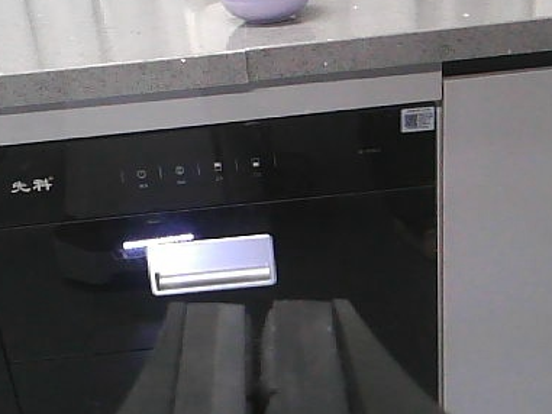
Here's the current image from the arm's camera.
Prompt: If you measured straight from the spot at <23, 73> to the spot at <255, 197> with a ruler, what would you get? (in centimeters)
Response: ~31.4 cm.

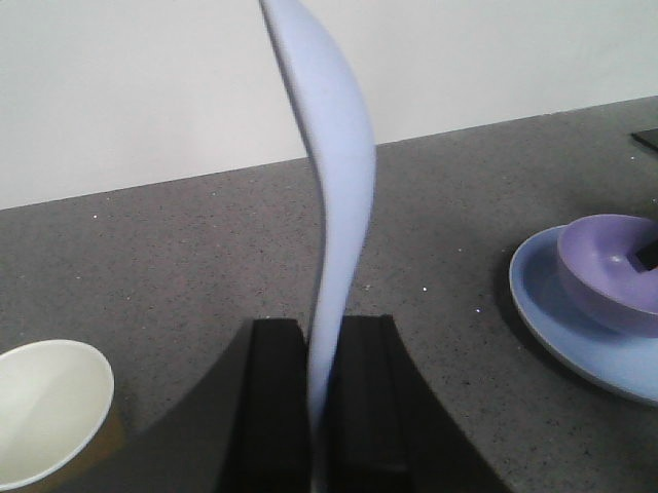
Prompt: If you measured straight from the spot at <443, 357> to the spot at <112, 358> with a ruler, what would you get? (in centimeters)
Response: ~29.5 cm.

